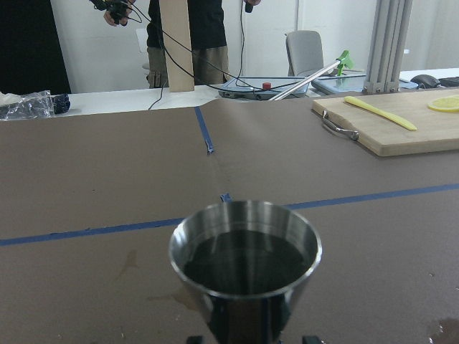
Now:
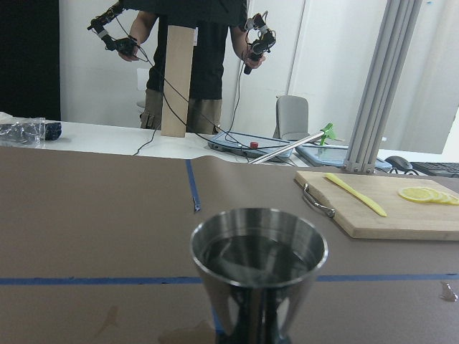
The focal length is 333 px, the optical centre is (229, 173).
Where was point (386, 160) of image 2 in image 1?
[412, 81]
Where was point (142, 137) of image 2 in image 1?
[151, 97]
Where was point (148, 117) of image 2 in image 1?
[155, 77]
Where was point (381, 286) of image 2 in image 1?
[417, 199]
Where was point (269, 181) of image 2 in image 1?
[284, 115]
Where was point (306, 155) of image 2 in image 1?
[324, 88]
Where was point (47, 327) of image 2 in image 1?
[67, 278]
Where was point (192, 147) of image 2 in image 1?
[203, 98]
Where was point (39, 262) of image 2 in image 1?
[54, 220]
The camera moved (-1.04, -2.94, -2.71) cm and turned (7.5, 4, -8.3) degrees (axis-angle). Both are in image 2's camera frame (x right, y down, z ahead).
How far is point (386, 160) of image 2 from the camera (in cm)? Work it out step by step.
Match in image 1: (412, 81)
Lens distortion: small
With the camera's turn undone = (412, 81) rotated by (-7.5, -4, 8.3) degrees = (387, 153)
Shift in y = 153 - 160 = -7 px, too small to triangulate
Depth ≈ 128.9 cm
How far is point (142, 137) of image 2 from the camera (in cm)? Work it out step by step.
Match in image 1: (151, 97)
Lens distortion: small
With the camera's turn undone = (151, 97) rotated by (-7.5, -4, 8.3) degrees = (137, 129)
Shift in y = 129 - 137 = -8 px, too small to triangulate
Depth ≈ 120.1 cm
